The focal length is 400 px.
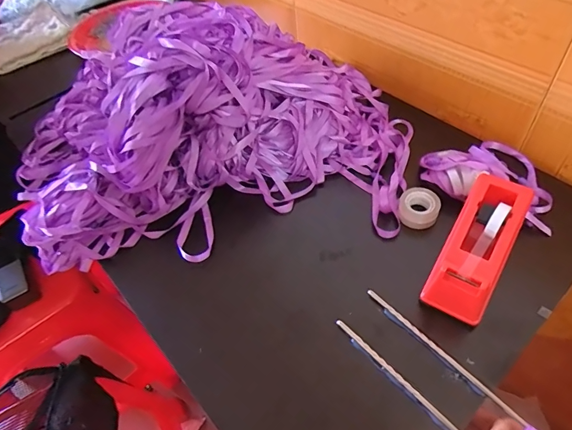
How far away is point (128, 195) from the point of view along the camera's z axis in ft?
1.756

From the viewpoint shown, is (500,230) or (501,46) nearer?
(500,230)

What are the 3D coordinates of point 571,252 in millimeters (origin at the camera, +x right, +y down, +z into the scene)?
(326, 43, 444)

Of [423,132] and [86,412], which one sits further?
[86,412]

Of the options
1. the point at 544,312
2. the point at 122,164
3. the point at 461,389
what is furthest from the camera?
the point at 122,164

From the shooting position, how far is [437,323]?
412 mm

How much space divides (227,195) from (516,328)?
1.228 feet

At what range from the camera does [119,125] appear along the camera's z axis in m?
0.491

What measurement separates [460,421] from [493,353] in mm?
77

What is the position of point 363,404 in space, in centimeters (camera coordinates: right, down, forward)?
(7.4, 17.9, 37.3)

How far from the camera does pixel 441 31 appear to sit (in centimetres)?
55.6

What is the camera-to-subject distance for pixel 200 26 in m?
0.544

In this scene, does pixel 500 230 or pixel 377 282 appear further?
pixel 377 282

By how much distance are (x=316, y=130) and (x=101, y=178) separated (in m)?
0.293

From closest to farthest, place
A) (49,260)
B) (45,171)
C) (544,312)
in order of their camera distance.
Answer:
(544,312) → (49,260) → (45,171)

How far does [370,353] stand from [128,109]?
0.388 metres

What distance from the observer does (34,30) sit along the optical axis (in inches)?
39.34

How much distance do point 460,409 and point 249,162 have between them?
0.368 metres

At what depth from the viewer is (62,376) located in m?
0.717

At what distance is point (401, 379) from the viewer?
14.75 inches

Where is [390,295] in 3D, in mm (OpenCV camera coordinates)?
(115, 89, 434)

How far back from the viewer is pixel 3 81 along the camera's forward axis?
92.0cm

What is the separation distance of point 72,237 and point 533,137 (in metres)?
0.623
